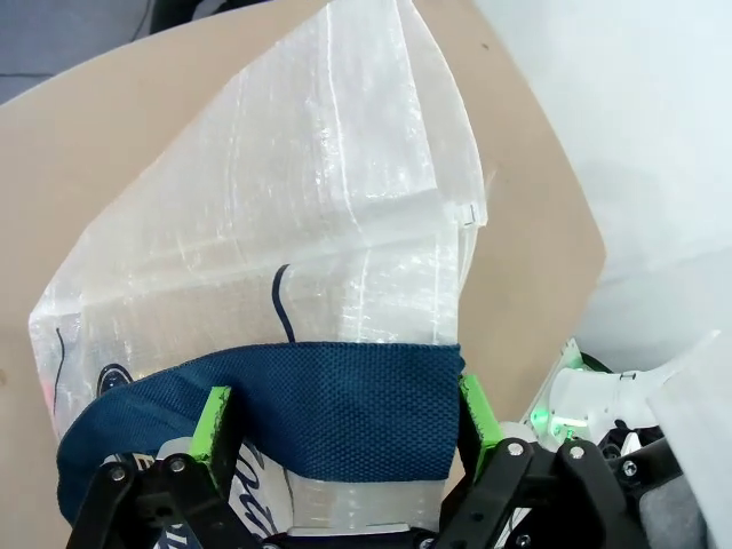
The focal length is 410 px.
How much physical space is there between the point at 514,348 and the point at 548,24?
95.5 cm

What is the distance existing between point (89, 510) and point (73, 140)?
1.025ft

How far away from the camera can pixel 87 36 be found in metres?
0.958

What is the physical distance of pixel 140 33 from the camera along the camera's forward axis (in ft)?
3.509

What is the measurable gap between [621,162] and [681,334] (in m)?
0.612

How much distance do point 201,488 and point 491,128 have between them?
22.82 inches

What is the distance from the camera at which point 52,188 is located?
0.805 feet

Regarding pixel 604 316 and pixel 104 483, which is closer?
pixel 104 483

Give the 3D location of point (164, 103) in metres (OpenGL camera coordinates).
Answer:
(-0.185, 0.169, -0.304)

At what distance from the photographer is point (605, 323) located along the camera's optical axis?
1.332 metres

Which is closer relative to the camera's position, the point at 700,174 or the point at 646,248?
the point at 700,174

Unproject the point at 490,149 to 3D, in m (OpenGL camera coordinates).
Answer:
(0.160, 0.203, -0.534)

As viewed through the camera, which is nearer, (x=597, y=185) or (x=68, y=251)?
(x=68, y=251)

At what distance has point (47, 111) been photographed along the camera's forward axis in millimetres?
241

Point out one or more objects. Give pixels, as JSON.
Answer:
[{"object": "navy handle", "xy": [332, 400]}]

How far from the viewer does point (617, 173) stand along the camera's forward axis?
1031 millimetres

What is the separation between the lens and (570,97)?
3.277 ft

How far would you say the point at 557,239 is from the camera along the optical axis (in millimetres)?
614
